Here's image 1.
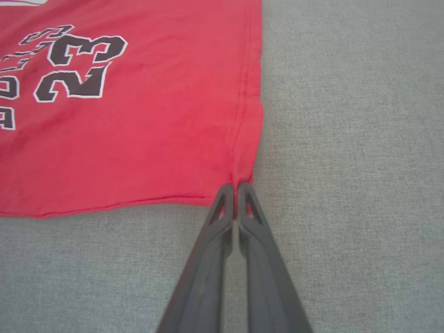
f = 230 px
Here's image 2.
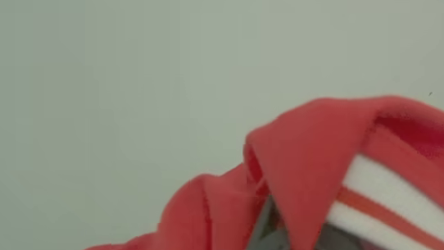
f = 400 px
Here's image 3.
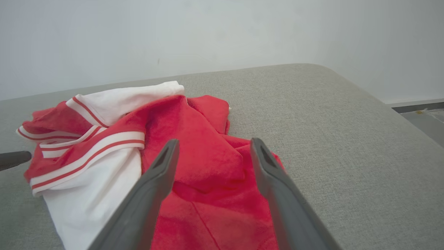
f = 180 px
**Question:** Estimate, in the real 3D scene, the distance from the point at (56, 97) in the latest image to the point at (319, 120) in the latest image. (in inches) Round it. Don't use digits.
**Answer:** twenty-one inches

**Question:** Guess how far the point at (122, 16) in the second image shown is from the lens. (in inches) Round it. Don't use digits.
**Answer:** seventeen inches

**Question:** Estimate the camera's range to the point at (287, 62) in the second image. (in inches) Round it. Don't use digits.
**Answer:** twenty inches

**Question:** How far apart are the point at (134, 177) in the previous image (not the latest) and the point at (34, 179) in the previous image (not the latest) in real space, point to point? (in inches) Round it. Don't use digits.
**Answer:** four inches

